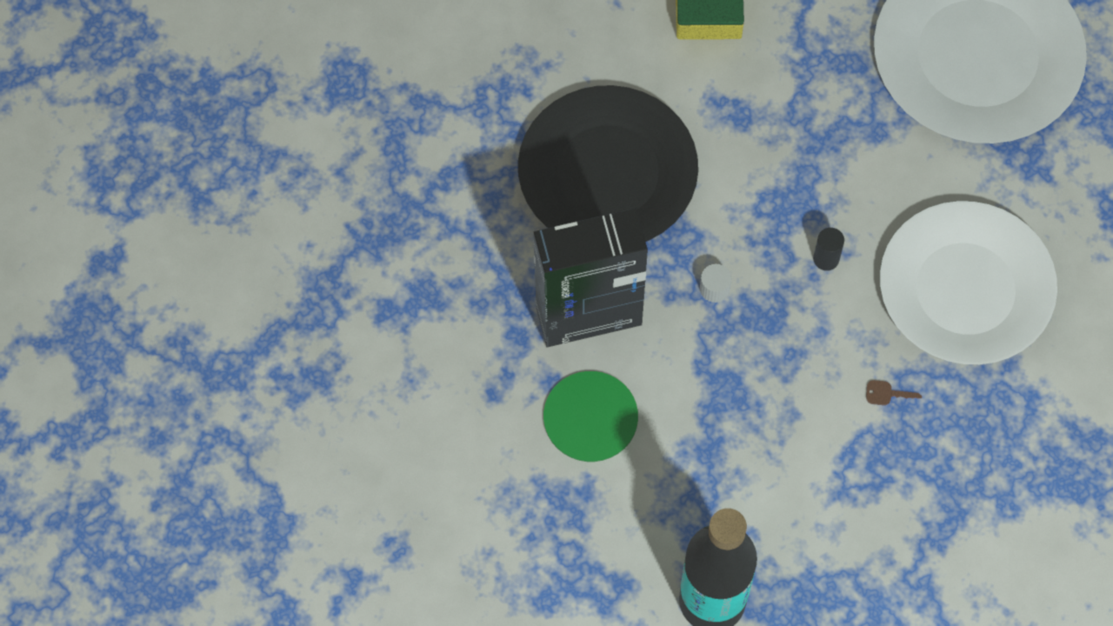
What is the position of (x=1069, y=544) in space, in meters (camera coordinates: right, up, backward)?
(0.462, -0.209, -2.156)

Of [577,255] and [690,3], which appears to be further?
[690,3]

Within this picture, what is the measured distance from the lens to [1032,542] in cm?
215.7

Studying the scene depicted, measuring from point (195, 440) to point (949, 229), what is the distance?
2.399ft

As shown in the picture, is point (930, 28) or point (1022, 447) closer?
point (1022, 447)

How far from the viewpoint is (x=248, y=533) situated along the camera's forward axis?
2.16 metres

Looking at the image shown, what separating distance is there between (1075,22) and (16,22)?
1.04m

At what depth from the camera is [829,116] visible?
2.31 metres

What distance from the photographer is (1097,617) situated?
2131mm

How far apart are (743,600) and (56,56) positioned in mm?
867

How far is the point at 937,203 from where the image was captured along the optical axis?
2281mm

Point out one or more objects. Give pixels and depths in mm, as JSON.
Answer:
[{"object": "cylinder", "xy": [829, 249], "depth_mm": 2214}, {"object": "cap", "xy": [715, 283], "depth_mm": 2224}]

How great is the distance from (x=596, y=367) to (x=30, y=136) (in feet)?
1.95

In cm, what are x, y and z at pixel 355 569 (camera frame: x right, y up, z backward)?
(-18.1, -23.1, -215.1)

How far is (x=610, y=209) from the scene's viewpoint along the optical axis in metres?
2.28

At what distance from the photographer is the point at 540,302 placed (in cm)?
217.5

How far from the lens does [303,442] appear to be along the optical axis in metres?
2.20
